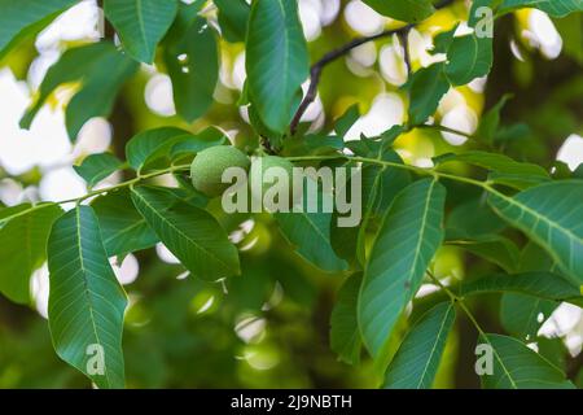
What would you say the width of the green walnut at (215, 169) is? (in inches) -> 1.6 inches
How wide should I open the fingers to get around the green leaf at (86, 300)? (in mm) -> 55 millimeters
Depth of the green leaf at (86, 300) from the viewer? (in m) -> 0.890 meters
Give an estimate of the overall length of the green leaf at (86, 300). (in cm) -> 12.6 centimeters
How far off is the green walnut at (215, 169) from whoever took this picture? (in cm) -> 91.8 centimeters
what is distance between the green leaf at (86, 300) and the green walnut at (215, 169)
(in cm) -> 13.2 centimeters
